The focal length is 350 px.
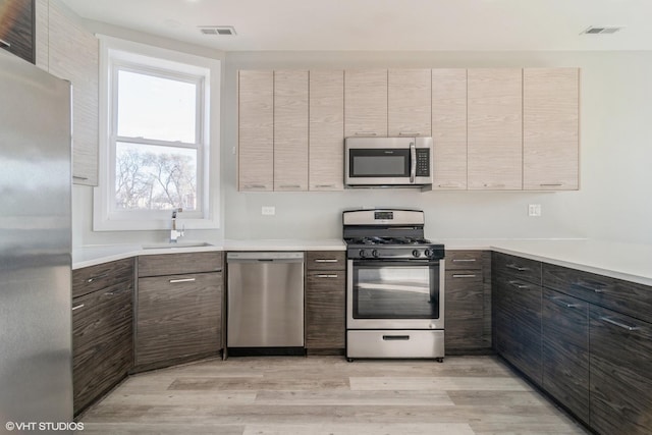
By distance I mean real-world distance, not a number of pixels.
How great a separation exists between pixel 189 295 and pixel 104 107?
1679 mm

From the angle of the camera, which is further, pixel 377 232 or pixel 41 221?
pixel 377 232

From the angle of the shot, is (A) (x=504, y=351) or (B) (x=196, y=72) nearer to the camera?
(A) (x=504, y=351)

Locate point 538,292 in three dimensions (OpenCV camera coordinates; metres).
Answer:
(1.33, 0.47, 2.17)

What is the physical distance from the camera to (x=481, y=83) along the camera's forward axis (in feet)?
9.80

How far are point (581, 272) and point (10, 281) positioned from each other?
2.44 metres

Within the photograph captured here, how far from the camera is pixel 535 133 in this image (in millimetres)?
2982

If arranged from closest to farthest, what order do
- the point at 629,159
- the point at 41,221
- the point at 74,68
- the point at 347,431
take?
the point at 41,221 < the point at 347,431 < the point at 74,68 < the point at 629,159

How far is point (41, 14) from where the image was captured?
6.38ft

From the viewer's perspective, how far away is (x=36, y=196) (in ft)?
3.88

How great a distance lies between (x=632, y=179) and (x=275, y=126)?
3.37 metres

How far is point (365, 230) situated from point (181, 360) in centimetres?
185

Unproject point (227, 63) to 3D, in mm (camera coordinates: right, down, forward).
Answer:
(-931, -1457, 3293)

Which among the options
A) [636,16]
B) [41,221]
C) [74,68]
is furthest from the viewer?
[636,16]

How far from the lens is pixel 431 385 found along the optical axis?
233cm

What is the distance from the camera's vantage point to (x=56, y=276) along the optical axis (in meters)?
1.27

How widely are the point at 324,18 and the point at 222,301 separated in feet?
7.79

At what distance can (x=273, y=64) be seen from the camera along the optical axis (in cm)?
332

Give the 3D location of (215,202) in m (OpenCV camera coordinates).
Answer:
(-1.02, -0.14, 3.22)

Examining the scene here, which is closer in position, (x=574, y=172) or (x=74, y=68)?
(x=74, y=68)

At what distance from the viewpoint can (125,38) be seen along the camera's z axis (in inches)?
113

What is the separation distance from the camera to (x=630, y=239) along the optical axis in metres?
3.31

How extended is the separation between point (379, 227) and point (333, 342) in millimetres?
1108
